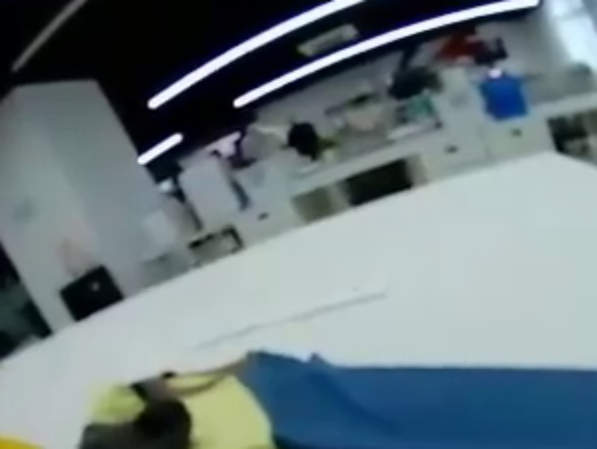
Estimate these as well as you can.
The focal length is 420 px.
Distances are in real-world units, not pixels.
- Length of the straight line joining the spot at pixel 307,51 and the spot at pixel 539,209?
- Around 6.37 m
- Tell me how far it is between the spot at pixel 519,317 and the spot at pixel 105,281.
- Around 2.84 m
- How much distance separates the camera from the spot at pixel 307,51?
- Around 6.32 m
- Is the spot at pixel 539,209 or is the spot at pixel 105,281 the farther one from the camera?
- The spot at pixel 105,281
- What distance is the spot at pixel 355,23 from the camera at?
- Around 6.09 m
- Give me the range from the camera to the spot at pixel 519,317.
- Around 0.32 m
